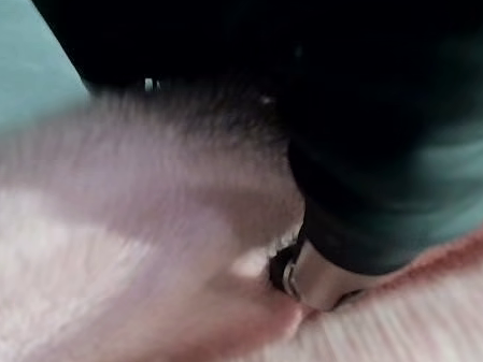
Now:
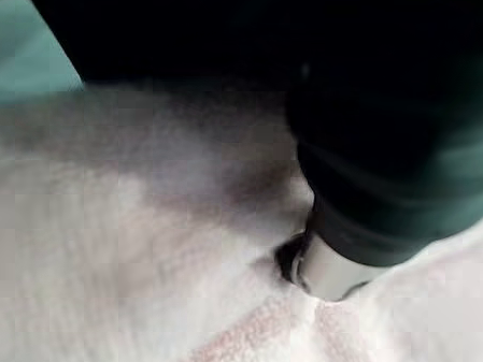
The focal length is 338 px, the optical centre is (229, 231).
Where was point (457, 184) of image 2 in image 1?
on the gripper
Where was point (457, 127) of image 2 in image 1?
on the gripper
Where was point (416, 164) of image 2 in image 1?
on the gripper
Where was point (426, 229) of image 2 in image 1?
on the gripper
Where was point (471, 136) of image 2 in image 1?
on the gripper
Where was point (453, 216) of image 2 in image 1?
on the gripper
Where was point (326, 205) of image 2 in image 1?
on the gripper
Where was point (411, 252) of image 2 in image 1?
on the gripper
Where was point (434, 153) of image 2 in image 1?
on the gripper
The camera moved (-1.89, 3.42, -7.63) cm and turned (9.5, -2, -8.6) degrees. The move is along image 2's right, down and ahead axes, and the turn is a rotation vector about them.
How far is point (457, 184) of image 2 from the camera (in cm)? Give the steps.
In image 1: it moves with the camera, so can't triangulate
Depth ≈ 5.5 cm
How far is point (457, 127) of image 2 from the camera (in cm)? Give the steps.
In image 1: it moves with the camera, so can't triangulate
Depth ≈ 4.9 cm
